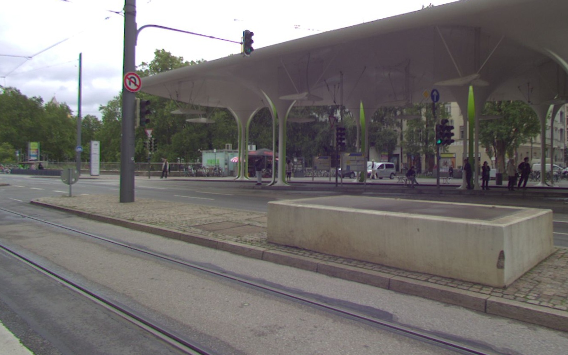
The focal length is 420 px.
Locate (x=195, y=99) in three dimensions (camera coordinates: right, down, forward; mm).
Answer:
(-6942, -6009, 34041)

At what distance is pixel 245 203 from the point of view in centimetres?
1560

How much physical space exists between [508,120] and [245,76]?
1397 inches

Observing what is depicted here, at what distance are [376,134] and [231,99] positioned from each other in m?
29.1

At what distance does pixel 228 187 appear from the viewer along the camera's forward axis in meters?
29.1

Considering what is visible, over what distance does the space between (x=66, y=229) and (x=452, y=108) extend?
61.1 metres

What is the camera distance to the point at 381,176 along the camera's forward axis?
145ft

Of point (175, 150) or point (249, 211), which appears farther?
point (175, 150)

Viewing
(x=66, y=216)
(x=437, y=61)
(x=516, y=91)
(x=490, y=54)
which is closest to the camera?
(x=66, y=216)

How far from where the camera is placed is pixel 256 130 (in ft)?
258

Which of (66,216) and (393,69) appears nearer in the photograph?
(66,216)

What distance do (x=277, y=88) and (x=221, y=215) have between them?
1566cm

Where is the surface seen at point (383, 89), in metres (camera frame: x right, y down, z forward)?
(7.04, -6.08, 29.29)

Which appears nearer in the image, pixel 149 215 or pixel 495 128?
pixel 149 215

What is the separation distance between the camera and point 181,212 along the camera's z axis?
430 inches

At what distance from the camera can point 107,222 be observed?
10252mm

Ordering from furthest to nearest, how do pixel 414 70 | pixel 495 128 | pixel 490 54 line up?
pixel 495 128 → pixel 414 70 → pixel 490 54

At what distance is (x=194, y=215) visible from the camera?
1028cm

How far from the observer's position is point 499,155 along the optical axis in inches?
1829

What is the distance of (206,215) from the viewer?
1029 cm

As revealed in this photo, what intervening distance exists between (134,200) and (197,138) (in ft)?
199

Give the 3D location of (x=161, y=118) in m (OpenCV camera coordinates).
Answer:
(-22.36, -10.63, 79.18)

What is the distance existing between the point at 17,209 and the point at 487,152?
1812 inches
